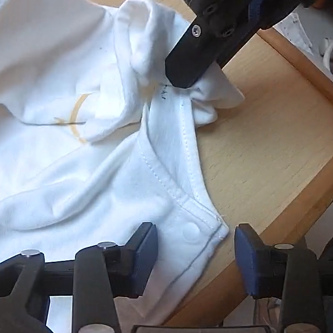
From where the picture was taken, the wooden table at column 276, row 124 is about 207 millimeters away.
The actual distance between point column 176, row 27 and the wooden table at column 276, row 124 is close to 88 millimeters.
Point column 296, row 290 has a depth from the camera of 76 millimeters.
